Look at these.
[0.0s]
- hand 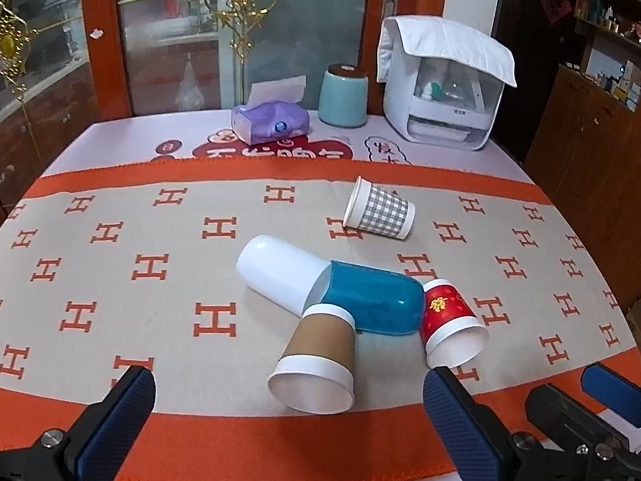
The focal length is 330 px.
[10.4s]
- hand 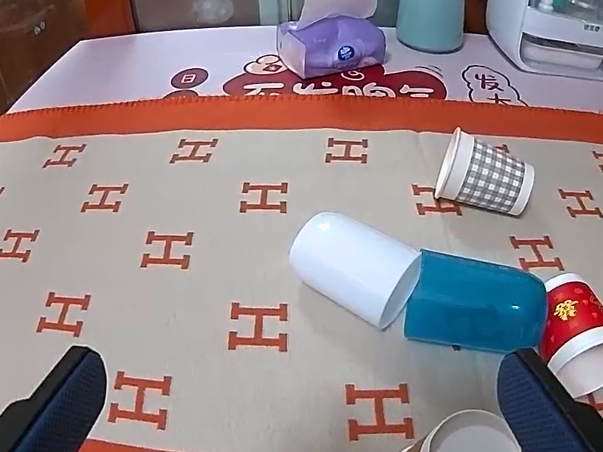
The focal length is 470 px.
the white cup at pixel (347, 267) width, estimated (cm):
6.3
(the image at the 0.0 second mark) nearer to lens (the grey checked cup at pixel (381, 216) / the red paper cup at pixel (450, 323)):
red paper cup
